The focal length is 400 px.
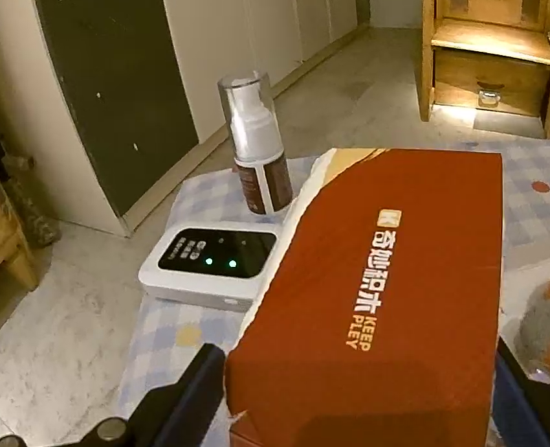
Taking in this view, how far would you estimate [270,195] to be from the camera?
0.867 ft

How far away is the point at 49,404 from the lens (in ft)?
2.198

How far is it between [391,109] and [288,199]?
1.205 m

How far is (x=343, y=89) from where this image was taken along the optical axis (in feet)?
5.120

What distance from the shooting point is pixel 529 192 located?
24.2cm

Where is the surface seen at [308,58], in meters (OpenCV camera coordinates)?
(0.135, -0.774, 1.760)

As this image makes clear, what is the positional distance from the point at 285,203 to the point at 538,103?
1.271 metres

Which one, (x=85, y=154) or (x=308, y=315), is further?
(x=85, y=154)

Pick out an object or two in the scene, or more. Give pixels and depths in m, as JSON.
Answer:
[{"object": "red carton", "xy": [372, 278], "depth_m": 0.120}, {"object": "spray bottle", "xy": [255, 148], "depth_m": 0.246}]

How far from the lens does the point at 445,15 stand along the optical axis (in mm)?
1276

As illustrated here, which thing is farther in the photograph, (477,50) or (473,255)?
(477,50)

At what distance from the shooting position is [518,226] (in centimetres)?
22.0

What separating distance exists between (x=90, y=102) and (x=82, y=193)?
0.862 ft

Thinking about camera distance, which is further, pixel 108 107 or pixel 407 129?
pixel 407 129

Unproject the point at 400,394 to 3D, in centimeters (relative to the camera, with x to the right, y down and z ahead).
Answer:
(3.2, 4.5, 9.4)

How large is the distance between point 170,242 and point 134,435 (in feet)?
0.606

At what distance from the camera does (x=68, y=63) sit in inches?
29.84

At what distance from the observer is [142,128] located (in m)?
1.007
